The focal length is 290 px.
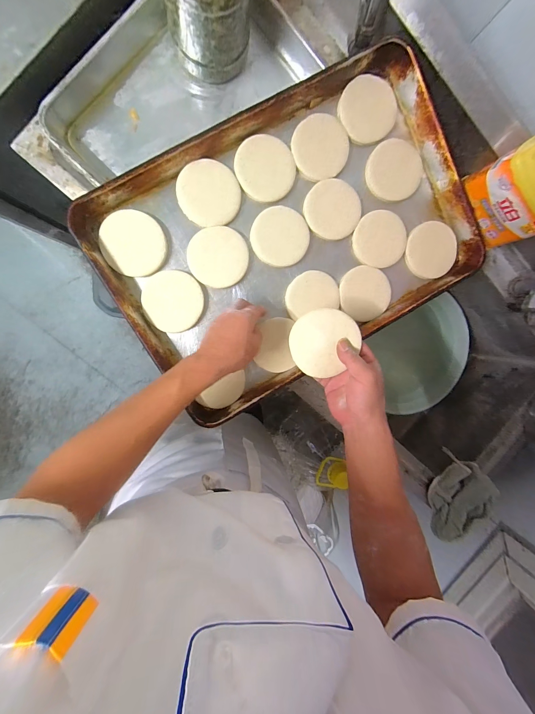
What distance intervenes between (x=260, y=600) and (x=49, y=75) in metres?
0.79

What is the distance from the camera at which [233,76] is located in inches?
19.87

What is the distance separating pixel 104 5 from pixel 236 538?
810 millimetres

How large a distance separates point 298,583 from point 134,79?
0.76m

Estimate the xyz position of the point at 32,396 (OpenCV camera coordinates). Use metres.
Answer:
(-1.034, 0.174, 1.252)

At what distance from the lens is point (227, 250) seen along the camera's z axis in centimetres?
48.5

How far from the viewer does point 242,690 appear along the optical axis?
0.13m

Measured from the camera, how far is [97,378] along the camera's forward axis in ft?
4.07

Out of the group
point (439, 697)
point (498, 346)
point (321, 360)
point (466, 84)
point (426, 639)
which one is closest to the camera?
point (439, 697)

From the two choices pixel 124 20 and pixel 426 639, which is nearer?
pixel 426 639

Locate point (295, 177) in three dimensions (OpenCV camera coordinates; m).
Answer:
(0.050, -0.313, 0.498)

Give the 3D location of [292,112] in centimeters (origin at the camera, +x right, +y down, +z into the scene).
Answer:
(4.2, -41.6, 48.5)

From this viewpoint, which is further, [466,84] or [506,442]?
[506,442]

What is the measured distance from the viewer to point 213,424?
1.599 feet

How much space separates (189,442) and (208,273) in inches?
15.07

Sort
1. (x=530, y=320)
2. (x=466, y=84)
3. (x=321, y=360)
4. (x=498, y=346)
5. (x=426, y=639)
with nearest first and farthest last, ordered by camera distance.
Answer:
(x=426, y=639) → (x=321, y=360) → (x=466, y=84) → (x=530, y=320) → (x=498, y=346)

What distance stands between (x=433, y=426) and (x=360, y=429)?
57.8 centimetres

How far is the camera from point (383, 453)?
1.245 ft

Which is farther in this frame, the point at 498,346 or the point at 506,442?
the point at 498,346

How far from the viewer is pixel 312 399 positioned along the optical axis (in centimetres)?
60.4

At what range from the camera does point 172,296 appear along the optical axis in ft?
1.59

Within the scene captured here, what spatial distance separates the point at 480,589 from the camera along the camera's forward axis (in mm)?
713

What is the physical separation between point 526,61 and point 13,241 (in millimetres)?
1612
